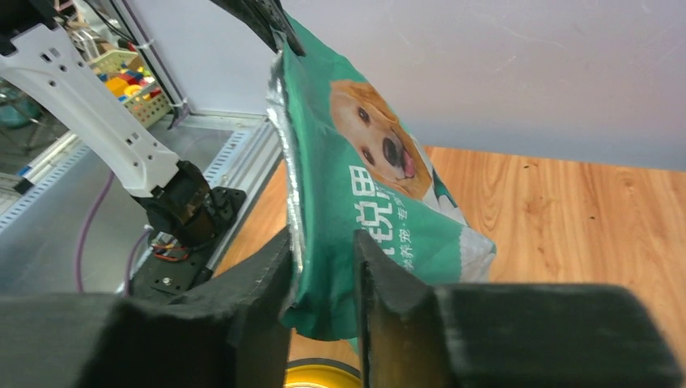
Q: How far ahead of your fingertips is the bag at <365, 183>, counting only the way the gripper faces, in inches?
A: 1.1 inches
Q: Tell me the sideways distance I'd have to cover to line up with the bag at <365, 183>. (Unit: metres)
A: right by 0.018 metres
